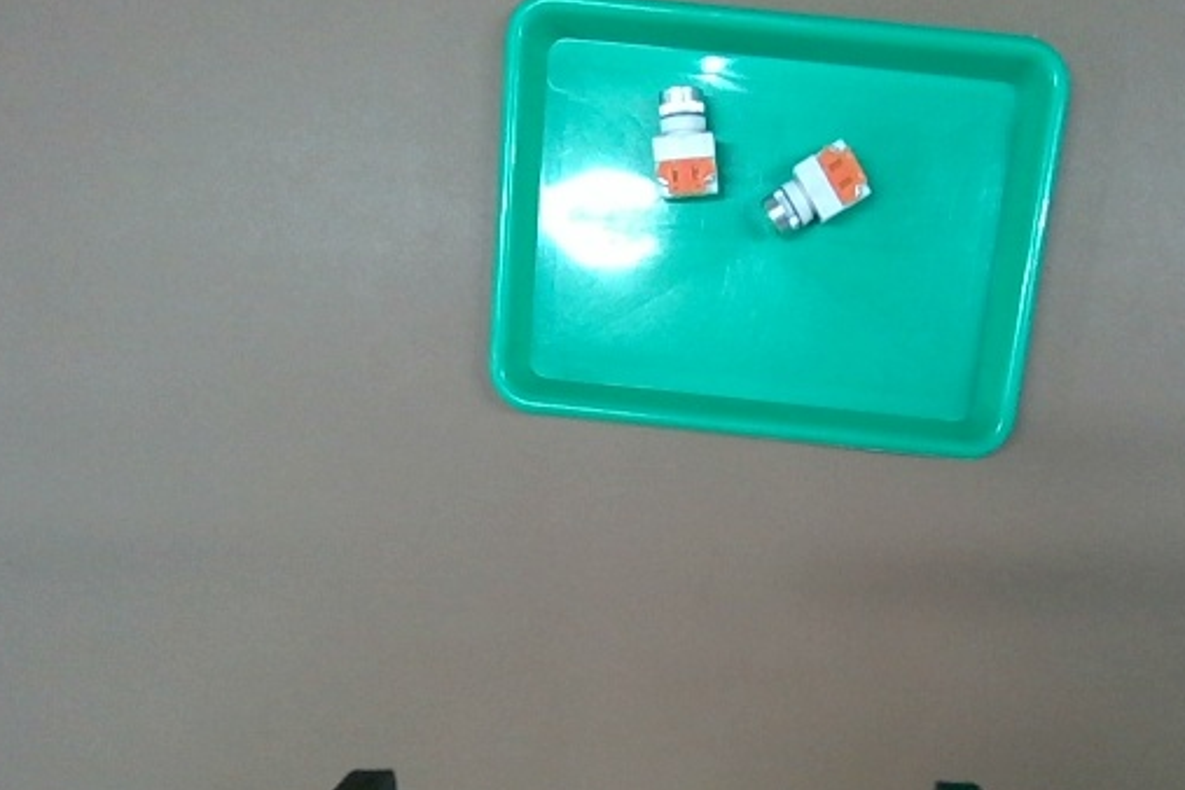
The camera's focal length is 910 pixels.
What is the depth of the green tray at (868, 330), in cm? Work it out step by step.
Real size ≈ 33.4 cm
Edge pixels: (501, 199), (1041, 252)
Apparent size = √((1041 - 501)² + (252 - 199)²) = 543 px
Depth = focal length · real size / apparent size = 910 · 33.4 / 543 = 56.0 cm
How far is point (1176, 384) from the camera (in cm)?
59.4
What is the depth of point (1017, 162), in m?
0.561
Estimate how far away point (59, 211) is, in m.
0.589
